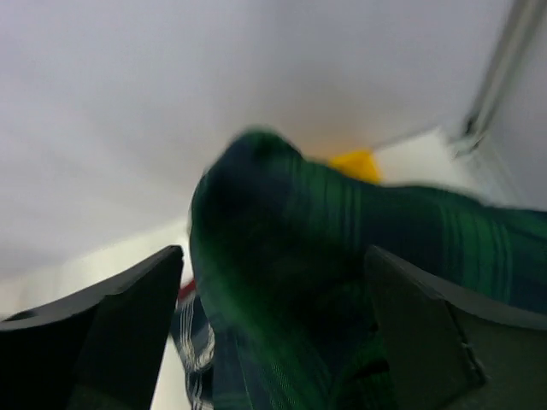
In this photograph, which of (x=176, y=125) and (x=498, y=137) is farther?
(x=498, y=137)

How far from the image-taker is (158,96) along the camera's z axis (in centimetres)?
38.5

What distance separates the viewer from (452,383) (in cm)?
7.9

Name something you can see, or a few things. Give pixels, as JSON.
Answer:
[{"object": "green skirt", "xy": [282, 213]}]

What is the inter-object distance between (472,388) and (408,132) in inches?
22.32

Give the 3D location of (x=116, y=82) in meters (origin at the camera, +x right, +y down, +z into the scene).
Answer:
(-0.171, -0.135, 0.355)

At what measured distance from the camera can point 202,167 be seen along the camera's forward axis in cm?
52.7

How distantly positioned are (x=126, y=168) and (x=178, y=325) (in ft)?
0.77

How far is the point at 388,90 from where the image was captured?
47.1 cm

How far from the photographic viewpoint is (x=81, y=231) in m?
0.61

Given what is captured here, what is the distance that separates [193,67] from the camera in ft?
1.19

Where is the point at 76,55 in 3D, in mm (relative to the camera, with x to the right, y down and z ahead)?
(-193, -148, 318)

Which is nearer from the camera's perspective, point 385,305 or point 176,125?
point 385,305

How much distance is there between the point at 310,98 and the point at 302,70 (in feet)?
0.17

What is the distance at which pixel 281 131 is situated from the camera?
492 mm

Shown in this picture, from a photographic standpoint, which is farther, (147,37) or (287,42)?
(287,42)

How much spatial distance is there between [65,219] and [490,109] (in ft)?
2.37

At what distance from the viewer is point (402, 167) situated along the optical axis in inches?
22.50
